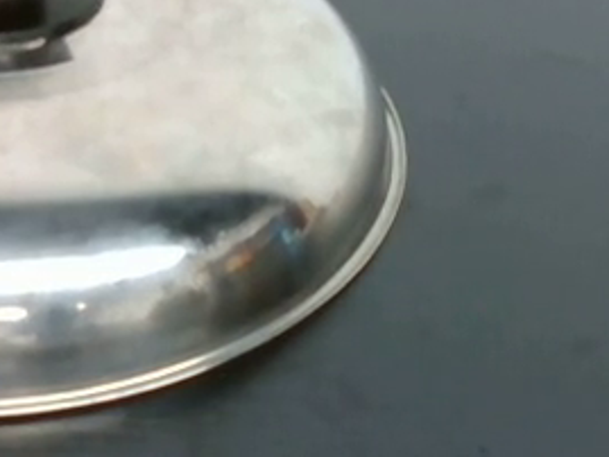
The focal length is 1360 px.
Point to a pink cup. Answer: I'd need a view that shows the pink cup, and this one doesn't.
How far off is the lid at (30, 150) from whoever took this picture? Use inches. Reply in plain English. Answer: 11.5 inches.
is the spot at pixel (345, 141) nearer to camera compared to the spot at pixel (449, 82)
Return a boolean. Answer: True
